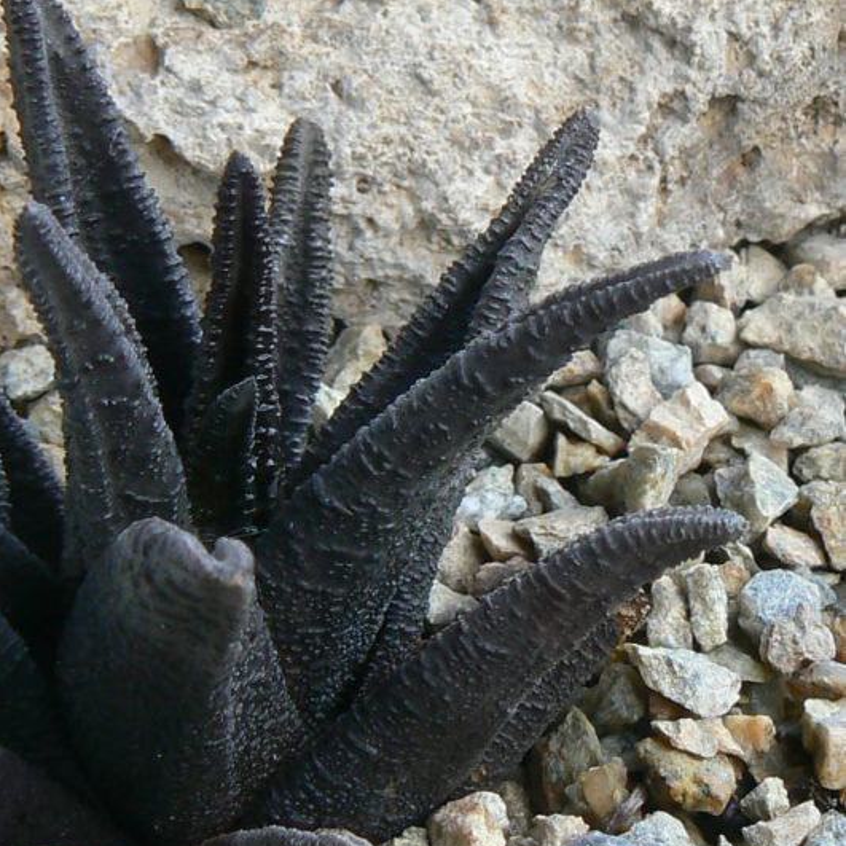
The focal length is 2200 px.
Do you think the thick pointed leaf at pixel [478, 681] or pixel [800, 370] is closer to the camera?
The thick pointed leaf at pixel [478, 681]
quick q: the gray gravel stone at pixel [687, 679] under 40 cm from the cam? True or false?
True
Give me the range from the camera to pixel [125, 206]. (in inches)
Approximately 7.5 in
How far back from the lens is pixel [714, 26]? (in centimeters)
Approximately 24.5 cm
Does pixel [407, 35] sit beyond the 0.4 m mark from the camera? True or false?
False
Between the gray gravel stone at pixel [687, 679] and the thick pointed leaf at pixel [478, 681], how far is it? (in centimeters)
Approximately 3.3 cm
